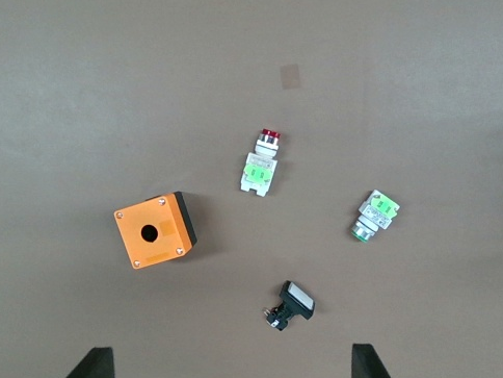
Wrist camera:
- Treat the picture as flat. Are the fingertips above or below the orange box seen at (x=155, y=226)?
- Below
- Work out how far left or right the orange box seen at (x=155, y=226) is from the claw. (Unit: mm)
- Left 118 mm
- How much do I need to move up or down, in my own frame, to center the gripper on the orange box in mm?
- Up 5 mm
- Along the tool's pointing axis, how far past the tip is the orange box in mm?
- 324 mm
